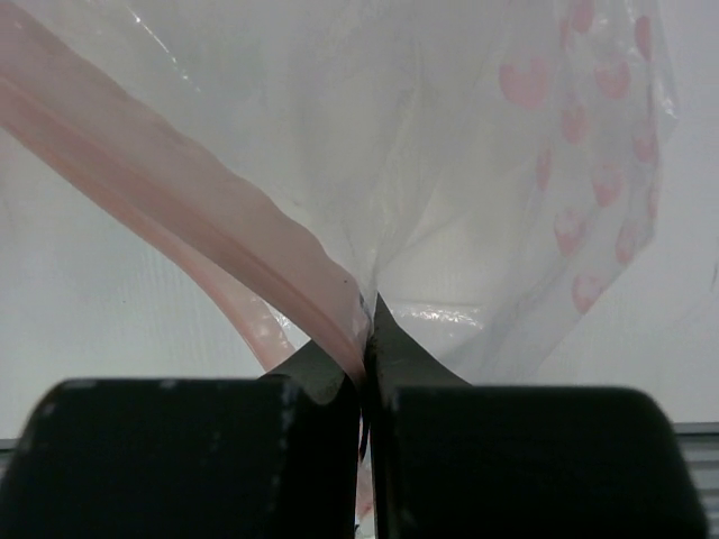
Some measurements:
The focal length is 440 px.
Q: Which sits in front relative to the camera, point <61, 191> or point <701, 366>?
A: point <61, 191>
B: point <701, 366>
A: A: point <61, 191>
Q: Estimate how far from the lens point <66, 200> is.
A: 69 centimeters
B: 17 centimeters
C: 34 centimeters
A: C: 34 centimeters
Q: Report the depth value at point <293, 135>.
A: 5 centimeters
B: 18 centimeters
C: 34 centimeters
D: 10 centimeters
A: C: 34 centimeters
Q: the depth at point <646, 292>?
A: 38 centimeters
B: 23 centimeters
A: A: 38 centimeters
